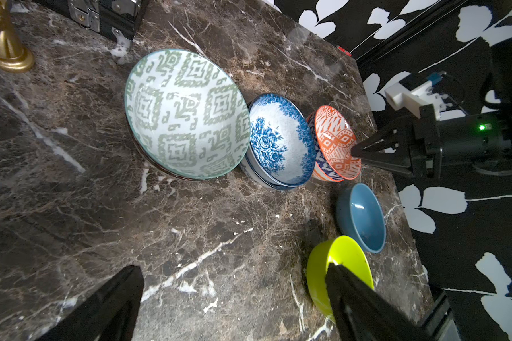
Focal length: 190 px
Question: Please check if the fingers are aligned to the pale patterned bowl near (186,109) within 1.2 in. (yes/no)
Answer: no

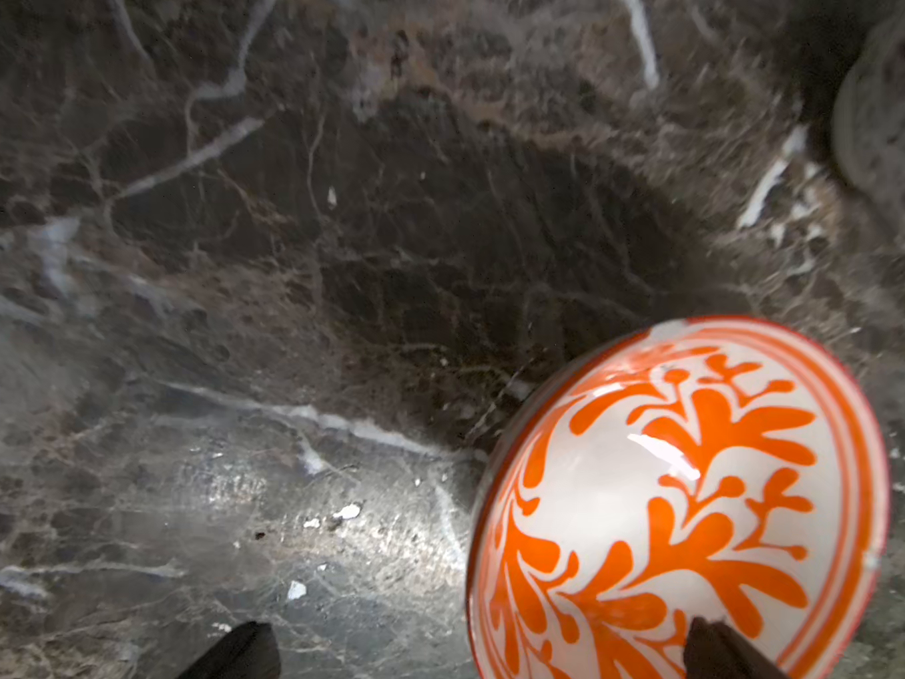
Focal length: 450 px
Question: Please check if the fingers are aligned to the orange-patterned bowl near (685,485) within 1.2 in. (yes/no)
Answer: no

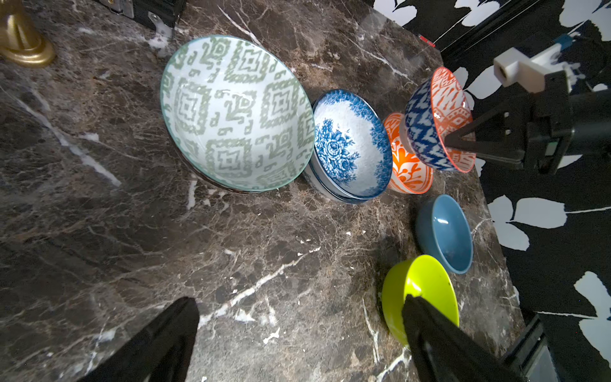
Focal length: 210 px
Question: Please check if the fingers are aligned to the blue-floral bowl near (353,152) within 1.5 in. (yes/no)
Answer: no

